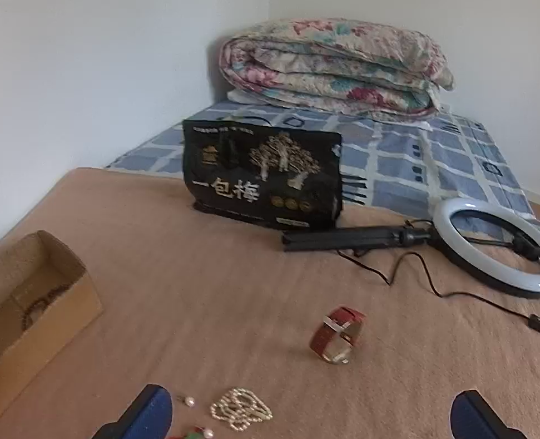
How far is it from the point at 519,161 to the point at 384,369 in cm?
151.3

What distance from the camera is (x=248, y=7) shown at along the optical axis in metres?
1.216

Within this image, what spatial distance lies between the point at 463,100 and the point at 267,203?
4.185 ft

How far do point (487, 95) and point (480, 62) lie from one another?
15.7 centimetres

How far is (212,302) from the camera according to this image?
381 millimetres

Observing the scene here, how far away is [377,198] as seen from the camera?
2.000 ft

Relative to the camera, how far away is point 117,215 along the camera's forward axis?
545mm

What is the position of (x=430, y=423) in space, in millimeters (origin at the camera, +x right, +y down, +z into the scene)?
(145, 181, 245)

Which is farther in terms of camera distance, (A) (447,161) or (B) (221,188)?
(A) (447,161)

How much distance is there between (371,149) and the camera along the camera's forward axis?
829 mm

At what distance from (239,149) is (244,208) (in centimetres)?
9.0

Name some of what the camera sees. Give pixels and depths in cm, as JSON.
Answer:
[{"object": "blanket", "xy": [250, 292], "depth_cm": 39.5}, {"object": "snack bag", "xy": [261, 175], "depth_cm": 47.1}]

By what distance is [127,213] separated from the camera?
547mm

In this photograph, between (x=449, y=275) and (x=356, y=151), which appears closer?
(x=449, y=275)

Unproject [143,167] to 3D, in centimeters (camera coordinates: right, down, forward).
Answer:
(-28.5, -12.6, 73.2)

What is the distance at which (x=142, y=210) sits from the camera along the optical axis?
0.552 meters

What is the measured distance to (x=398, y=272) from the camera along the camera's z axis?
42.4 cm
